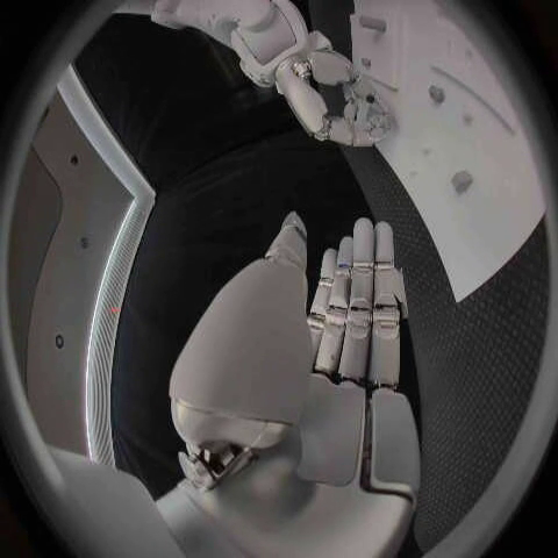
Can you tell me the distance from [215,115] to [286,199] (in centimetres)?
93.3

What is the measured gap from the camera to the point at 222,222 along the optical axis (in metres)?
0.918

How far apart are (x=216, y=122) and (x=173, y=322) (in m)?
1.284

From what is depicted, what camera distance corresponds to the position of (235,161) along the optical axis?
3.795ft

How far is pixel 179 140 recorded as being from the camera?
3.503 ft

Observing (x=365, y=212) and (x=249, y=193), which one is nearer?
(x=365, y=212)

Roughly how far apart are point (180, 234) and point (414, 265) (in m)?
1.258

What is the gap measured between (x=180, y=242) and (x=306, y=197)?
86.1 cm

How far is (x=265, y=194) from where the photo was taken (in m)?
0.911

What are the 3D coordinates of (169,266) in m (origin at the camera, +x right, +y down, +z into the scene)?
(-0.762, -0.067, 0.923)

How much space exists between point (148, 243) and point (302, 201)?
1332 millimetres

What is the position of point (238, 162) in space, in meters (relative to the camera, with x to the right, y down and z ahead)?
(-0.348, -0.754, 1.135)

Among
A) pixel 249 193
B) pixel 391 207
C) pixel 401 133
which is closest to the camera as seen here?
pixel 401 133

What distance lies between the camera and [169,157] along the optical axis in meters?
1.157

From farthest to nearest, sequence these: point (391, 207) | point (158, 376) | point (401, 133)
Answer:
1. point (158, 376)
2. point (391, 207)
3. point (401, 133)

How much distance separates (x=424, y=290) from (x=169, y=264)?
4.065 feet

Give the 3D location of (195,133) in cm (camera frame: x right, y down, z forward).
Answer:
(-75.8, -102.9, 106.4)

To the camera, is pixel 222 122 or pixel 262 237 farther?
pixel 222 122

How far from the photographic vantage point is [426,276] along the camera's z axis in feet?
0.603

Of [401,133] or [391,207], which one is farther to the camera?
[391,207]

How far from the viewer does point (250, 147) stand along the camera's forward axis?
1.181 meters

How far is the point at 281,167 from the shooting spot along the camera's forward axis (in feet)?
3.202

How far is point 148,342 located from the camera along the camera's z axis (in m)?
0.765
